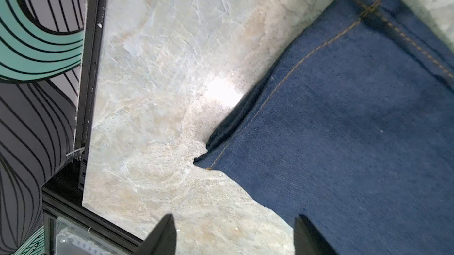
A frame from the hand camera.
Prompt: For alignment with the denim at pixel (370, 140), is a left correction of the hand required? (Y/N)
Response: N

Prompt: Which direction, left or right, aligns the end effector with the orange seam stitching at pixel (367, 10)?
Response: right

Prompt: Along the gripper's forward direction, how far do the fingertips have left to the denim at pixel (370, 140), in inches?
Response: 2.6 in

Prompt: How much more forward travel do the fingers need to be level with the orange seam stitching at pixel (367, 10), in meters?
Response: 0.066 m

